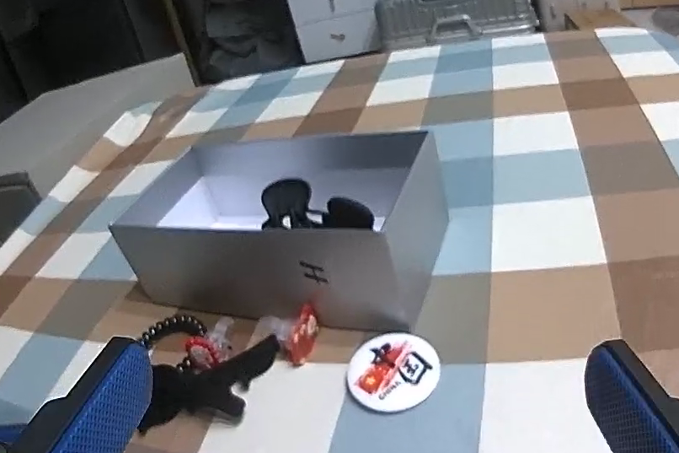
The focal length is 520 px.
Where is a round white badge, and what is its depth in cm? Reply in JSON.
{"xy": [396, 369], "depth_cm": 22.6}
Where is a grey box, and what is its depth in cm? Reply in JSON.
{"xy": [195, 243], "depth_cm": 26.7}
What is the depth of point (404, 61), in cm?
61.0
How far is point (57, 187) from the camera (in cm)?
52.7
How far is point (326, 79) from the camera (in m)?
0.618
